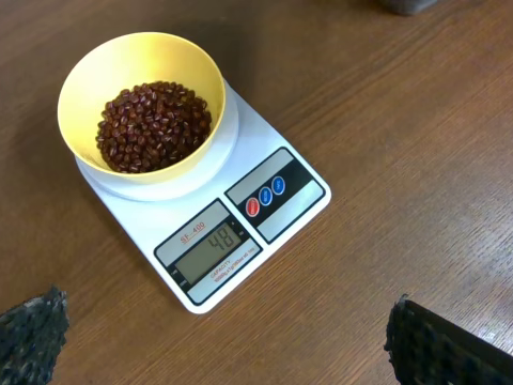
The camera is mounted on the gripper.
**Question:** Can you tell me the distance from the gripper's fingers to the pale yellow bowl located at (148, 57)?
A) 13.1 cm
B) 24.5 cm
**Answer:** B

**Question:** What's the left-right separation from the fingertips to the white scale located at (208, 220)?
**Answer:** left 1.9 cm

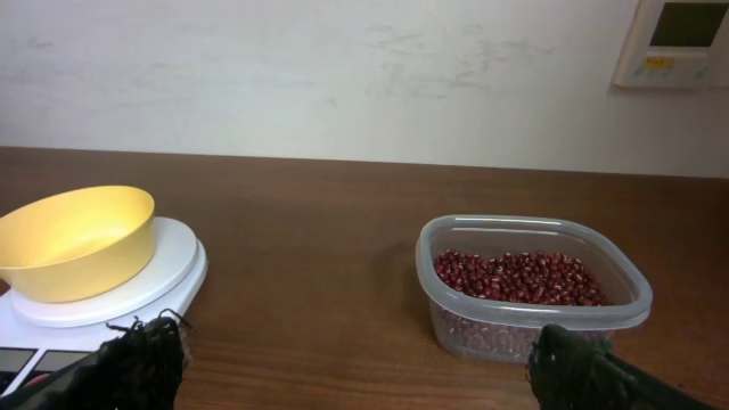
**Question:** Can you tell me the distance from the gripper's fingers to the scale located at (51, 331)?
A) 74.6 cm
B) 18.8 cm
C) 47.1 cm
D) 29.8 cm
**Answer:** D

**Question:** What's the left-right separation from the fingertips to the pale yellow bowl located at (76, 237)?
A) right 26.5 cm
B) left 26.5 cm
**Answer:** B

